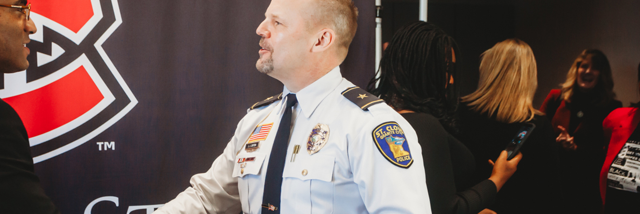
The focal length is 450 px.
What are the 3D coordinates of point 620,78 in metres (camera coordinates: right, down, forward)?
(2.85, -0.27, 4.45)

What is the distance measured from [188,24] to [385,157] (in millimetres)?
1325

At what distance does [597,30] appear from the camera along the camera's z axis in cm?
462

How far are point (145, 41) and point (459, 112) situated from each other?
1517 mm

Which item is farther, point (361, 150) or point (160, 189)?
point (160, 189)

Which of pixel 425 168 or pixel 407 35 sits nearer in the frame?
pixel 425 168

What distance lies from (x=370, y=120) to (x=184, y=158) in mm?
1194

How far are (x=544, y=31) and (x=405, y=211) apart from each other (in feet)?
15.7

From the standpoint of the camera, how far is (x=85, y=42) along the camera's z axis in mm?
1916

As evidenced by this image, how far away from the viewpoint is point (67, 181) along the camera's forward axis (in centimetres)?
193

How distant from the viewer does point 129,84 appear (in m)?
1.98

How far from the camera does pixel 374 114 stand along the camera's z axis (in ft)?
3.93

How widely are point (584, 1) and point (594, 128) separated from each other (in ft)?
7.52

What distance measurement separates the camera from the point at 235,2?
2127 mm

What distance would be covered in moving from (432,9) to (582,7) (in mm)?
1464

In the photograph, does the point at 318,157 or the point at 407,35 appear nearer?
the point at 318,157

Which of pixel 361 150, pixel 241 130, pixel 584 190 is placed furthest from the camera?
pixel 584 190

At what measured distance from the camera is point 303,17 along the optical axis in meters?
1.32

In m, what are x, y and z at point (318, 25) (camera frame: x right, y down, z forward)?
(-0.01, -0.24, 1.34)

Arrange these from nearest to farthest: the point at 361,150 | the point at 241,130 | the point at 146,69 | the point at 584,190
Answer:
the point at 361,150 < the point at 241,130 < the point at 146,69 < the point at 584,190

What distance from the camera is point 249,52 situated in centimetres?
215

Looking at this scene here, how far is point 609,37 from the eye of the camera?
4499mm

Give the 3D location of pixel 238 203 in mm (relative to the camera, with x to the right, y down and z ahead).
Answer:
(-277, 325, 1512)
